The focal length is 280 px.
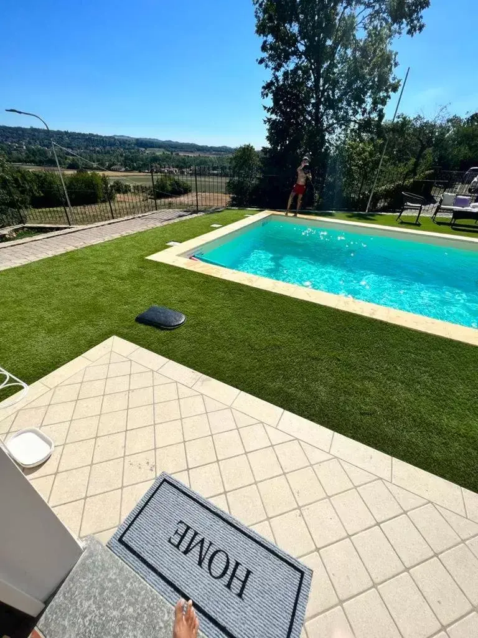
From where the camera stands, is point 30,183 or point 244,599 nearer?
point 244,599

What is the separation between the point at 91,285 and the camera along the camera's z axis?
18.4 ft

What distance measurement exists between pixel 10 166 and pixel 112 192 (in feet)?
48.9

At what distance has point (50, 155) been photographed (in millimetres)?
38281

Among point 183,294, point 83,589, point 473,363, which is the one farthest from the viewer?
point 183,294

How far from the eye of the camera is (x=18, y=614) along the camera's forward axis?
1.63 meters

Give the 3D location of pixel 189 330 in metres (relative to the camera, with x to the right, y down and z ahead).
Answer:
(-0.78, 0.18, 4.36)

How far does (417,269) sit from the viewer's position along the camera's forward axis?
8.63 m

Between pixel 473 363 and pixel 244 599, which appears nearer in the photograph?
pixel 244 599

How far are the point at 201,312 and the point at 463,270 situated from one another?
8496mm

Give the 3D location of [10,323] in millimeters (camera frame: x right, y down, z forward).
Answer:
(-3624, 64, 4375)

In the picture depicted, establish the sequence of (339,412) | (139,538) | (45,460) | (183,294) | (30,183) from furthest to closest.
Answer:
1. (30,183)
2. (183,294)
3. (339,412)
4. (45,460)
5. (139,538)

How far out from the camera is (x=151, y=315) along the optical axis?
4562 millimetres

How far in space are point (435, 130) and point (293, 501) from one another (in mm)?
38284

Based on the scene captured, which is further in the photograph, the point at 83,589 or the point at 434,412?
the point at 434,412

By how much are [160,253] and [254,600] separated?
262 inches

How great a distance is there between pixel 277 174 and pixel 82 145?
81.7 meters

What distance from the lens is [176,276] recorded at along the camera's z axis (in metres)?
6.01

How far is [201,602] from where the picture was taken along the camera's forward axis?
185cm

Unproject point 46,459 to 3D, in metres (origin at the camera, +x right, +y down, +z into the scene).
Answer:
(-1.77, 1.29, 2.54)

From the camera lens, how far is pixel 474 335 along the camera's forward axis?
4.23 m

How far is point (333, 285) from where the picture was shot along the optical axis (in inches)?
310

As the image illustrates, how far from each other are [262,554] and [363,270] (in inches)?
327
